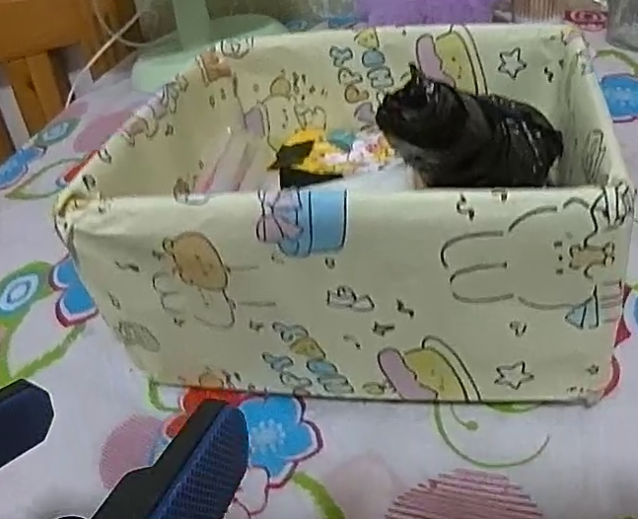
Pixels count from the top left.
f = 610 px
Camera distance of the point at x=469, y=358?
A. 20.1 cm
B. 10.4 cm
A
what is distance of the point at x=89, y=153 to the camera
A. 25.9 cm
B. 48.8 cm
B
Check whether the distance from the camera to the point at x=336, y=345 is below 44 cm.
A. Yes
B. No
A
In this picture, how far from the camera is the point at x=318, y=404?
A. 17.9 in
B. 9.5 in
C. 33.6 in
B
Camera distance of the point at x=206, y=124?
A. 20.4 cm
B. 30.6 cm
B
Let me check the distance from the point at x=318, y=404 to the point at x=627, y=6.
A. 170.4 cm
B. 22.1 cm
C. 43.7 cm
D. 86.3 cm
C
